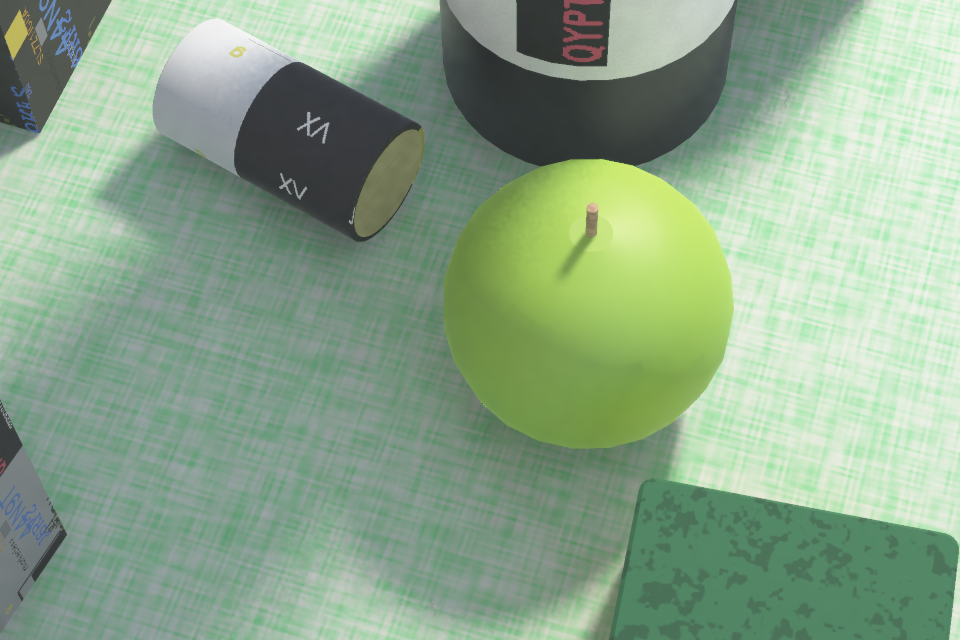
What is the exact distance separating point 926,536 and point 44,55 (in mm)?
252

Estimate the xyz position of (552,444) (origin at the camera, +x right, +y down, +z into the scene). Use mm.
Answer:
(17, 30, 479)

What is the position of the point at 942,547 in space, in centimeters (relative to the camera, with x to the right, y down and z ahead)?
(9.8, 4.8, 42.5)

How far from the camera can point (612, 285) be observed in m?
0.432

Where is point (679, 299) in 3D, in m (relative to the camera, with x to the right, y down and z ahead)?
(0.043, -0.004, 0.436)

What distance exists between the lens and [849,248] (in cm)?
50.5

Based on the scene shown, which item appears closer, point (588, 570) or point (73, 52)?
point (588, 570)

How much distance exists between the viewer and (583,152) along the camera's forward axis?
0.510 metres

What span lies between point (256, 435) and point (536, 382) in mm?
81

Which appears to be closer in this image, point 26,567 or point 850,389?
point 26,567

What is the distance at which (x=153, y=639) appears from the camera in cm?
45.7

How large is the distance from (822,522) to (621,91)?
4.78 inches

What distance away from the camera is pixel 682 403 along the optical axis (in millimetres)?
449

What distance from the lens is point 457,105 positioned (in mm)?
528

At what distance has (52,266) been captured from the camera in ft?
1.663

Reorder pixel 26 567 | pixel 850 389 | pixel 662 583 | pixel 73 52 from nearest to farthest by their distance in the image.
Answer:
pixel 662 583
pixel 26 567
pixel 850 389
pixel 73 52

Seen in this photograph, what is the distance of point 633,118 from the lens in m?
0.499

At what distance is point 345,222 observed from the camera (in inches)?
19.25

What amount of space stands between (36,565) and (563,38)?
17.2 cm

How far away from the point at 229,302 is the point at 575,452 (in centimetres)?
9.5

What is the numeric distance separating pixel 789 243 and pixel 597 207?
0.095 meters

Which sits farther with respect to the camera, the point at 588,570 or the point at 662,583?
the point at 588,570

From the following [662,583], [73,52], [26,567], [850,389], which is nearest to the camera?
[662,583]
